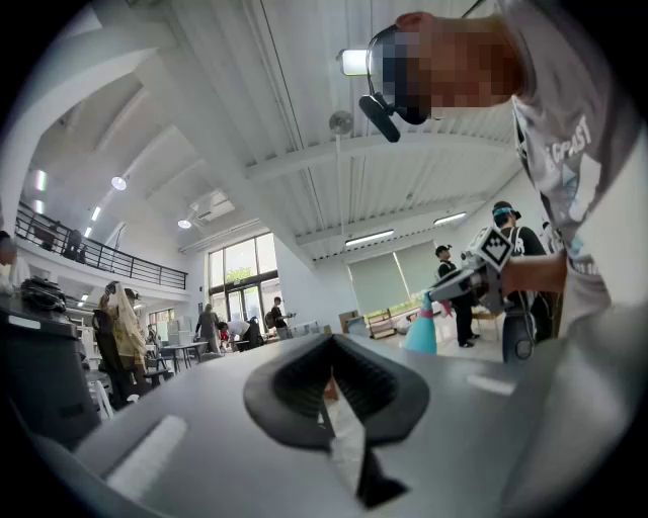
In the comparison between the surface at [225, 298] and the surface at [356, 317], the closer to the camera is the surface at [356, 317].
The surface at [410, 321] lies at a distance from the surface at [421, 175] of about 3.90 metres.
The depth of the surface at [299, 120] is 1.14 metres.
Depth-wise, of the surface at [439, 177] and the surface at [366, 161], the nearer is the surface at [366, 161].
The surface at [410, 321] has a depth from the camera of 4.03 metres.
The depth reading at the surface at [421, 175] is 2.23 metres.
